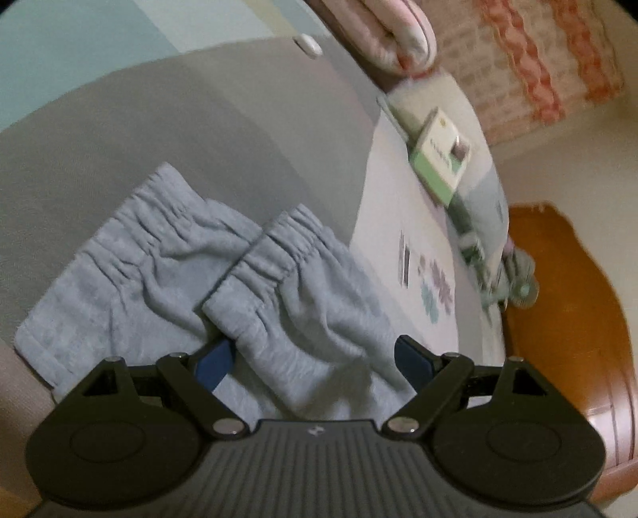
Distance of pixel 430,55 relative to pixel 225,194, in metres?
Best guess: 0.818 m.
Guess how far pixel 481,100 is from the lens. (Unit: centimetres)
186.7 cm or so.
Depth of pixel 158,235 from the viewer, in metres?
Roughly 0.124 m from the viewpoint.
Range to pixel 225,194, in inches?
Maybe 7.1 in.
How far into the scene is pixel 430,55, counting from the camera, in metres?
I'd estimate 0.637 m.
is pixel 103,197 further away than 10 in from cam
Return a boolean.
false
